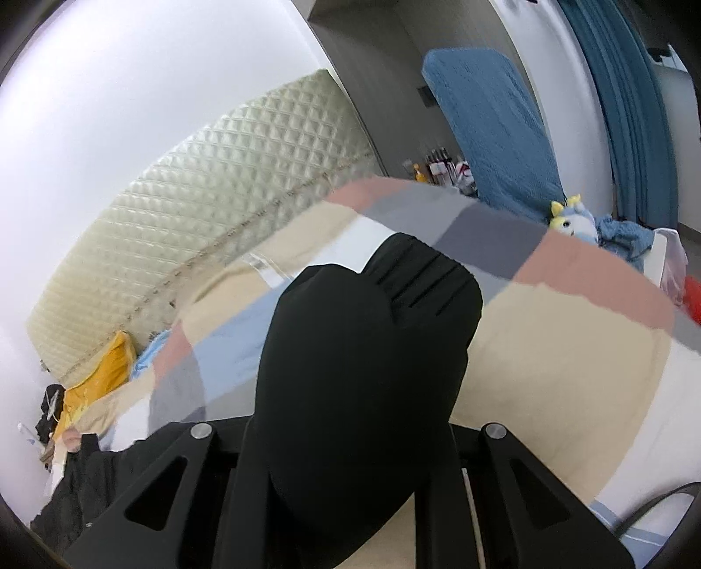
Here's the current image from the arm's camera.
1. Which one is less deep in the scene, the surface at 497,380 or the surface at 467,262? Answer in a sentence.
The surface at 497,380 is the nearer one.
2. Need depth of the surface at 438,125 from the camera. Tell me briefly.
About 87 cm from the camera.
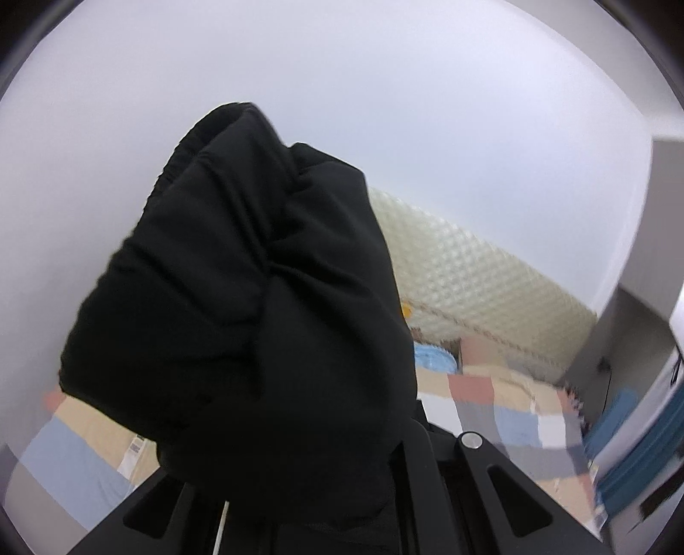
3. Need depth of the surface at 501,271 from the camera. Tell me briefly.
About 98 cm from the camera.
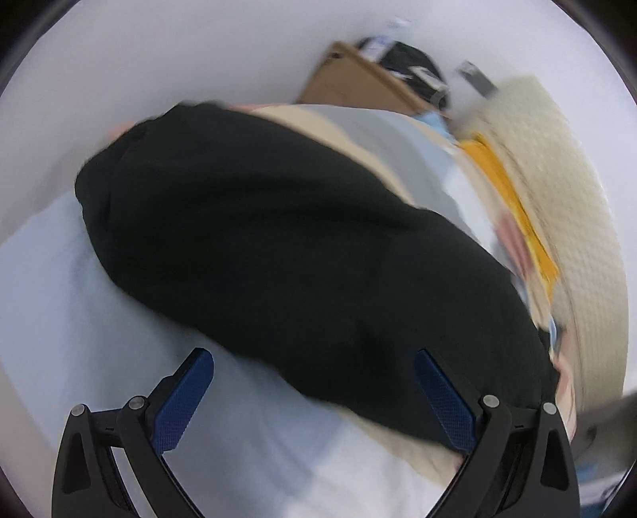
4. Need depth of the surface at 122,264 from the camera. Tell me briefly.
About 9 cm from the camera.
